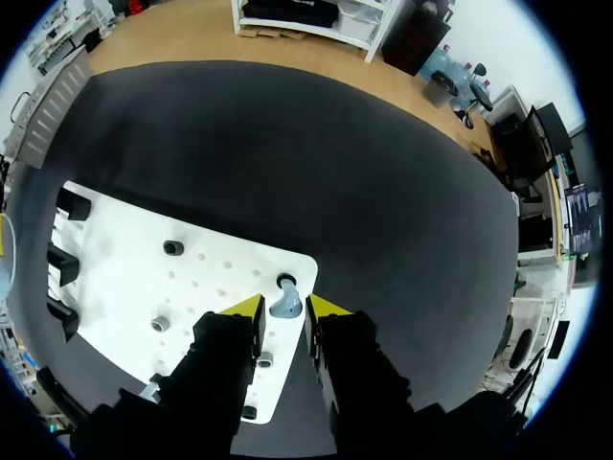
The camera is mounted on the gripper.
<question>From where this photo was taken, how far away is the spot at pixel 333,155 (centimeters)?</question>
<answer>Measured from the camera, the spot at pixel 333,155 is 15.9 cm away.</answer>
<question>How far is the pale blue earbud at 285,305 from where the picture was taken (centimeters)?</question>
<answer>In this image, the depth of the pale blue earbud at 285,305 is roughly 9.5 cm.</answer>
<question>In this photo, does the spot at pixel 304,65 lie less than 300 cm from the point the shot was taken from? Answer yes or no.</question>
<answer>Yes</answer>
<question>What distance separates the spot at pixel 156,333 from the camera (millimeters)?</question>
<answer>The camera is separated from the spot at pixel 156,333 by 115 mm.</answer>
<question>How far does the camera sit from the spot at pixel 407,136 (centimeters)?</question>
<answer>In camera coordinates, the spot at pixel 407,136 has a depth of 17.4 cm.</answer>
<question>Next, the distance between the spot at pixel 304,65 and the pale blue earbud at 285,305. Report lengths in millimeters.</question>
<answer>Between the spot at pixel 304,65 and the pale blue earbud at 285,305, the distance is 1499 mm.</answer>
